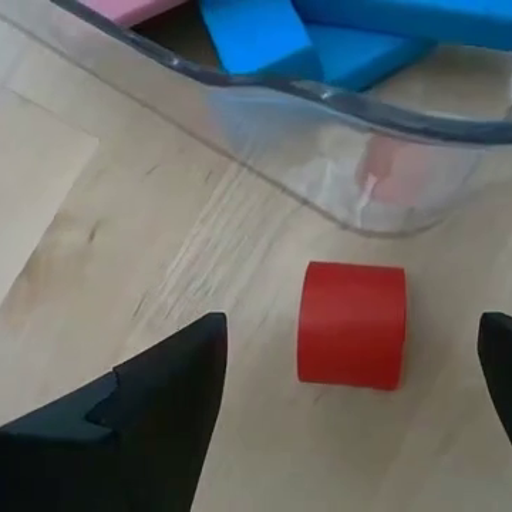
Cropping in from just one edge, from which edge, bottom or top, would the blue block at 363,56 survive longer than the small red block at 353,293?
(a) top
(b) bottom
b
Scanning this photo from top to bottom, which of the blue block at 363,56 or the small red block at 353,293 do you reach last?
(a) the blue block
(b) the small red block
b
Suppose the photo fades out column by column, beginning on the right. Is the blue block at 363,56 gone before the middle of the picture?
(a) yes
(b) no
a
